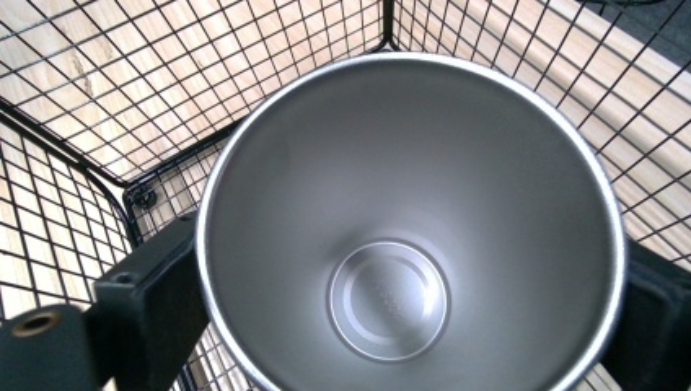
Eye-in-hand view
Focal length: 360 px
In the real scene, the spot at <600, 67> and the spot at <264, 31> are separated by 9.4 in, point to point.
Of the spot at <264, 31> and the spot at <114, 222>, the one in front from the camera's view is the spot at <114, 222>.
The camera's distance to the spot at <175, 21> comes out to 11.5 in.
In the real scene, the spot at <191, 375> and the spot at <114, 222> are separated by 4.1 in, point to point.
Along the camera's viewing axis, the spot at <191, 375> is 6.7 in out.
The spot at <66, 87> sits 10.6 in from the camera.
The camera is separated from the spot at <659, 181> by 7.7 in.
